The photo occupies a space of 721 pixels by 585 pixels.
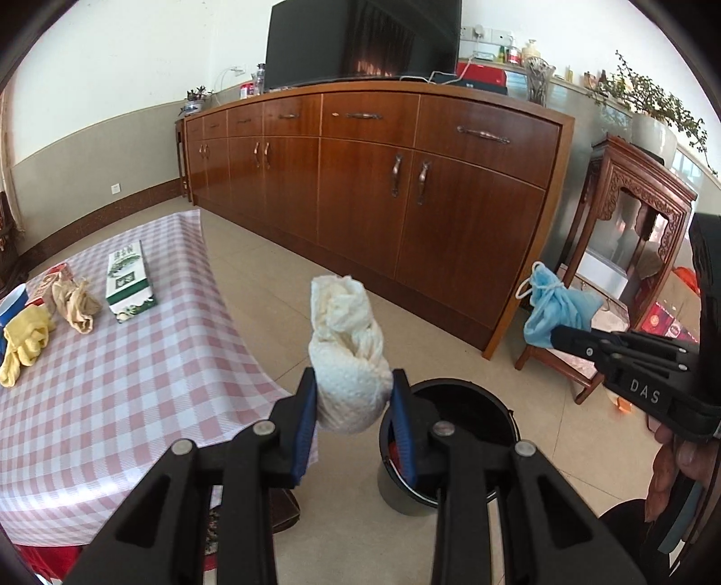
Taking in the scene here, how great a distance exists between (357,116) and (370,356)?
0.879m

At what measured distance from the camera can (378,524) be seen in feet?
1.444

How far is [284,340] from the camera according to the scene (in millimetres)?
847

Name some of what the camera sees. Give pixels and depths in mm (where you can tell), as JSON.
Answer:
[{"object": "crumpled white paper towel", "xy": [347, 356], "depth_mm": 106}, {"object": "beige wad", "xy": [77, 306]}, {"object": "black bin", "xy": [475, 409], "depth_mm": 468}, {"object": "green box", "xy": [129, 281], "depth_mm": 219}, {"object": "checked table", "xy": [149, 374], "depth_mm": 180}]

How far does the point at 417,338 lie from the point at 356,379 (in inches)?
32.46

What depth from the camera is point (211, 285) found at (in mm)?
322

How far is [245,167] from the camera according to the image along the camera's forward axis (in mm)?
1230

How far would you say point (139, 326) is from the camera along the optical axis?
22.2 cm

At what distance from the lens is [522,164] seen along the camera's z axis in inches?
20.09

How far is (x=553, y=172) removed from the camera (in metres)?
0.464

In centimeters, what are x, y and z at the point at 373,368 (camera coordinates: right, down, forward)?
(0.8, 2.4, 10.4)

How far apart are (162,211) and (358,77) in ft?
6.310

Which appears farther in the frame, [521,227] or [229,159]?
[229,159]

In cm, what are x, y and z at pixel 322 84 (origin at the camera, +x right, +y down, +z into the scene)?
(-10.3, -77.9, 73.0)

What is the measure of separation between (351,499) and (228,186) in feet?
5.413

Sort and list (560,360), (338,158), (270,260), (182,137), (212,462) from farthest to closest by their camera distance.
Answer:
(182,137), (270,260), (338,158), (560,360), (212,462)

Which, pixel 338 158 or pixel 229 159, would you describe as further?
pixel 229 159

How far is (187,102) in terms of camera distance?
157.2 centimetres
